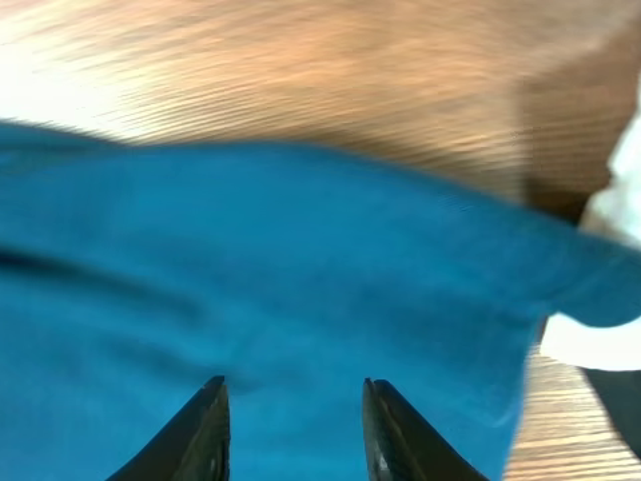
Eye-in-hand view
I'm trying to figure out if the point at (214, 425) or the point at (182, 87) is closer to the camera. Which? the point at (214, 425)
Please determine how far apart the point at (265, 203) and the point at (597, 319) are. 0.151 meters
is the point at (597, 319) further away than 0.1 meters from cam yep
